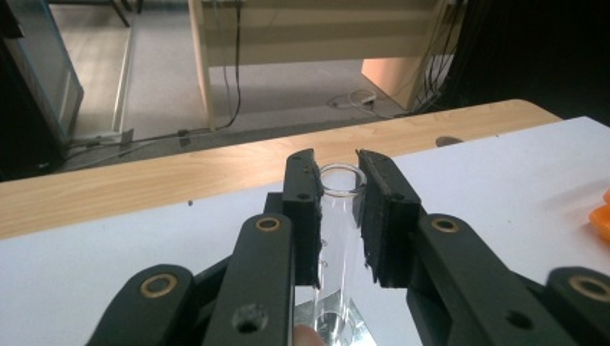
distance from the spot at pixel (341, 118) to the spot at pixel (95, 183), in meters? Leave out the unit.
1.50

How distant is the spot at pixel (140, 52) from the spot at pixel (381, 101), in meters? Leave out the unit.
1.80

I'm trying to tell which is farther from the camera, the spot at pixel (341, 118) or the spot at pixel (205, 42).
spot at pixel (341, 118)

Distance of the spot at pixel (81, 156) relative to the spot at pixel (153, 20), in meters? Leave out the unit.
2.12

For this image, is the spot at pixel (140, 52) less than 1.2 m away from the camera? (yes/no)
no

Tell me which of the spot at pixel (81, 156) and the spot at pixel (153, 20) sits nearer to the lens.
spot at pixel (81, 156)

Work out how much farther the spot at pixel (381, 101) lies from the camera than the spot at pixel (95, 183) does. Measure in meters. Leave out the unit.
1.61

